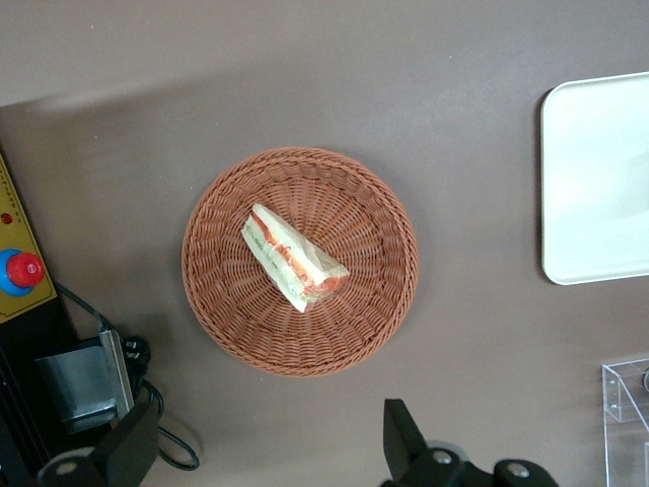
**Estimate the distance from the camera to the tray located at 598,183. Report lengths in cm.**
About 51.9 centimeters.

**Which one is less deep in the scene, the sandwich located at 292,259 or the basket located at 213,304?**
The sandwich.

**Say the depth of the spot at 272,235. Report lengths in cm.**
About 45.8 centimeters.

